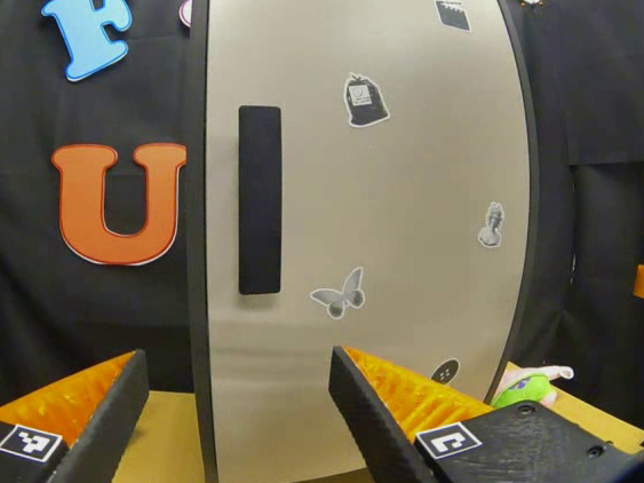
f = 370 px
### Measured from the camera, is the spot at pixel <357, 240> farther than the spot at pixel <169, 142>? Answer in JSON.
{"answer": false}

### What's the spatial distance between the beige cabinet door near <371, 180> and the spot at pixel <357, 240>? Use centimeters. Answer in JSON.
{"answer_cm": 6.1}

### farther from camera: the spot at pixel <267, 57> or the spot at pixel <412, 139>? Answer in JSON.
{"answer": "spot at pixel <412, 139>"}

### How far from the camera would you say the beige cabinet door near <371, 180> is? Use centimeters. Answer in JSON.
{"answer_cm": 31.3}

### Quick one: depth of the spot at pixel <436, 31>? Use centimeters. Answer in JSON.
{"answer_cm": 31.3}

### Tell me the distance between the spot at pixel <169, 142> and the spot at pixel <267, 57>. Use centimeters. Answer in JSON.
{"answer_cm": 49.0}

### From the camera's point of view, is the spot at pixel <24, 120> more than 95 centimeters away? Answer in JSON.
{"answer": false}

### What is the Euclidean distance between the spot at pixel <167, 432> and the spot at pixel <412, 139>? Use centimeters. Answer in JSON.
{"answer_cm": 71.1}

